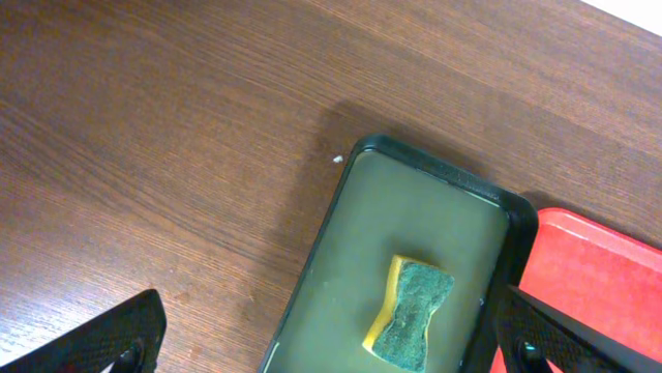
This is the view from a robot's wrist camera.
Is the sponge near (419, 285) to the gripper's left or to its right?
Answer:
right
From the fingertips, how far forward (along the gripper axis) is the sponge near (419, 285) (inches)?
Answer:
2.6
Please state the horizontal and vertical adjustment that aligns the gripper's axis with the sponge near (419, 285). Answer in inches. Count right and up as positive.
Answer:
(1.8, -2.1)
